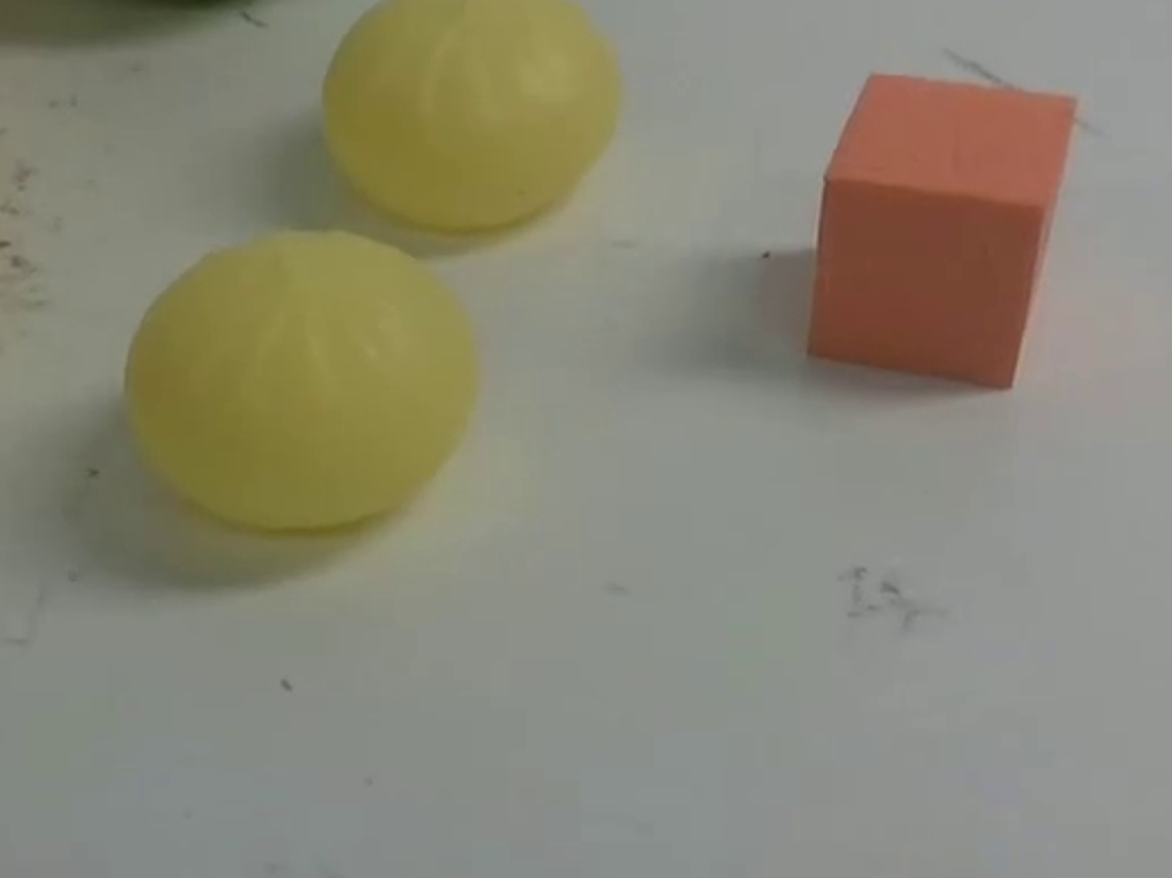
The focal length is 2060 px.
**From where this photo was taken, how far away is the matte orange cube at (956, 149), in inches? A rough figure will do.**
13in.

